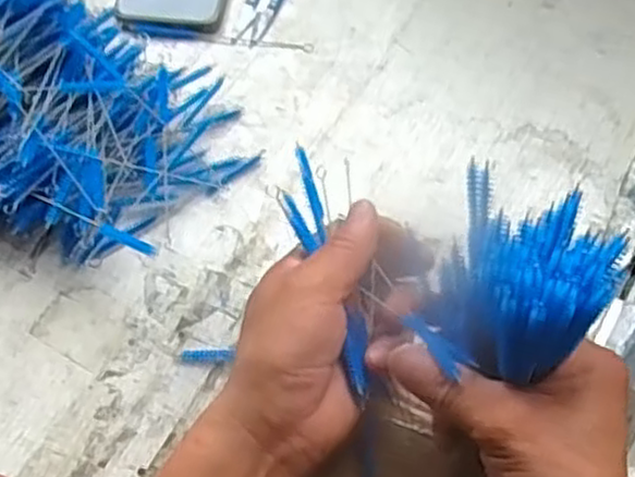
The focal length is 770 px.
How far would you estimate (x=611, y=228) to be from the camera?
0.481m

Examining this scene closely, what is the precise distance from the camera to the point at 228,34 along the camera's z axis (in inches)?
22.92

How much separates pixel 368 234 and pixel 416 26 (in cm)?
24.3

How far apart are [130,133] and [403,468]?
267mm

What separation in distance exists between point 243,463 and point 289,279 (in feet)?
0.294

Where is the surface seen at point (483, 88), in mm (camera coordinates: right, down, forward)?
(112, -99, 547)

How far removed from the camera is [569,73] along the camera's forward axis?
0.551 m

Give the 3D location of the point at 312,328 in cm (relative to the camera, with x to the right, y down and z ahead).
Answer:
(-0.3, 4.2, 35.6)

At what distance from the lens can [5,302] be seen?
18.32 inches

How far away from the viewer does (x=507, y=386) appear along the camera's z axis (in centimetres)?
32.6

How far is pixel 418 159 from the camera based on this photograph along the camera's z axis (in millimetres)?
516

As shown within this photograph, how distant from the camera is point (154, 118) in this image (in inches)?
20.00

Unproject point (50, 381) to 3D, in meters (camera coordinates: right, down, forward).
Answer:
(-0.154, 0.083, 0.436)

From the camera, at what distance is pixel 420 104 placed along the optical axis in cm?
54.0

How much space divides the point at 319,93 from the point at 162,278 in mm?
174

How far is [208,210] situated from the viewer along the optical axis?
0.497 meters

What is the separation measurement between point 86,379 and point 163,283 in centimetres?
7.4

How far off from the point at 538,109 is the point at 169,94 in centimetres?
24.3
